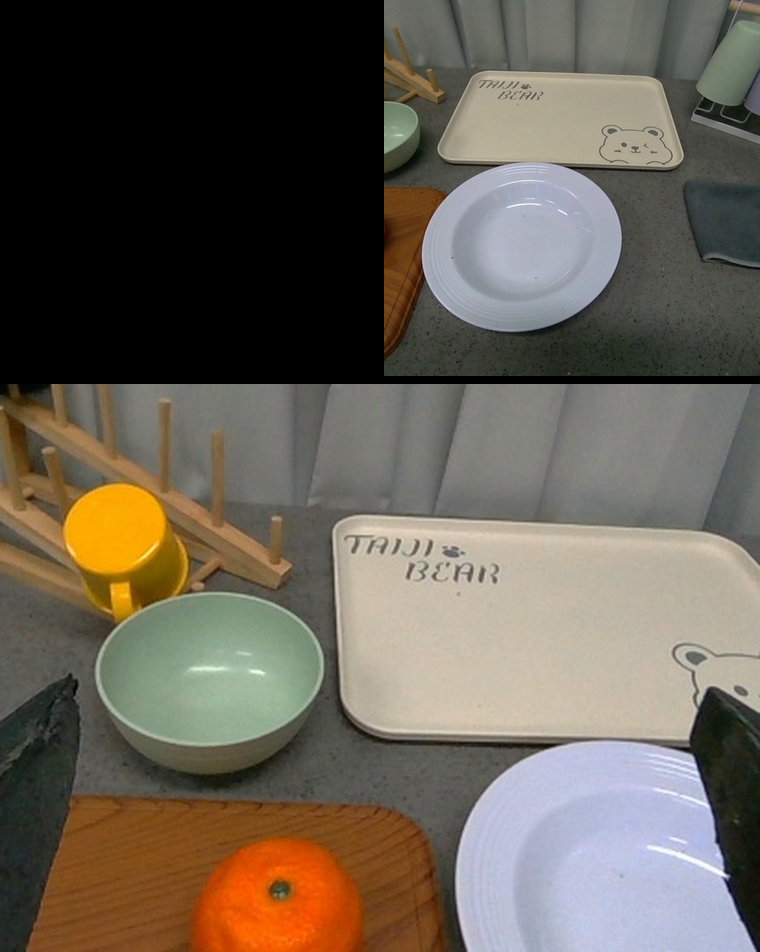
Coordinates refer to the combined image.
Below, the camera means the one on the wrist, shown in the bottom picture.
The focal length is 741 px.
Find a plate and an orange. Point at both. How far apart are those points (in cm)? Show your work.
Plate: at (605, 897), depth ≈ 39.2 cm
Orange: at (276, 923), depth ≈ 29.2 cm
Offset across the image ≈ 17.4 cm
Depth offset = 39.2 - 29.2 = 10.0 cm
Straight-line distance = √(offset across the image² + depth offset²) = √(17.4² + 10.0²) = 20.1 cm
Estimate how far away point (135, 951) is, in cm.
34.6
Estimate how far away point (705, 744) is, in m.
0.10
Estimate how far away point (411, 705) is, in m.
0.51
